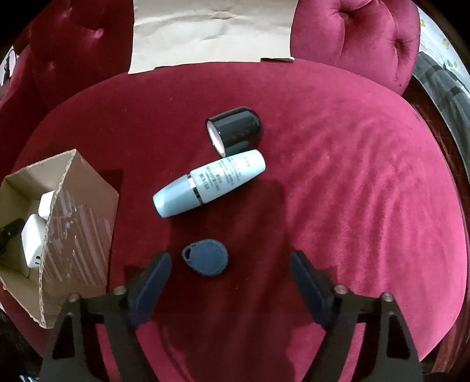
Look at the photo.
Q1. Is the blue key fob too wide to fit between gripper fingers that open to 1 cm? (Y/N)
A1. Y

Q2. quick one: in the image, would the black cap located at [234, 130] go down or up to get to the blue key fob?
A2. down

